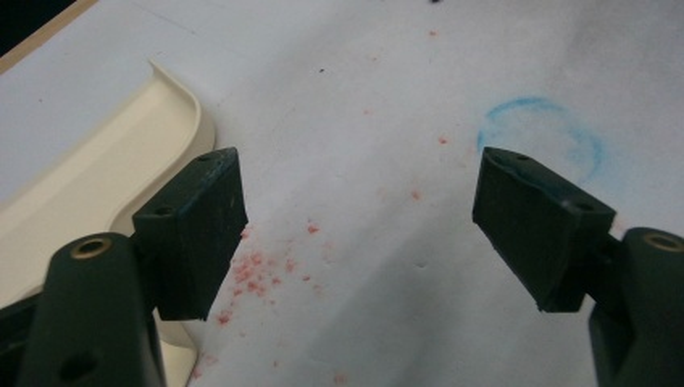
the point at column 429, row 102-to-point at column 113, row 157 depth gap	0.04m
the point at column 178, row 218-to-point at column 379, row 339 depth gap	0.05m
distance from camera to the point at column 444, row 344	0.12m
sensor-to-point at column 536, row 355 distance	0.11m
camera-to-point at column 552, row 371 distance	0.11m
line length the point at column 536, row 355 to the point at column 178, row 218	0.11m
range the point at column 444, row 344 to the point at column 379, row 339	0.02m
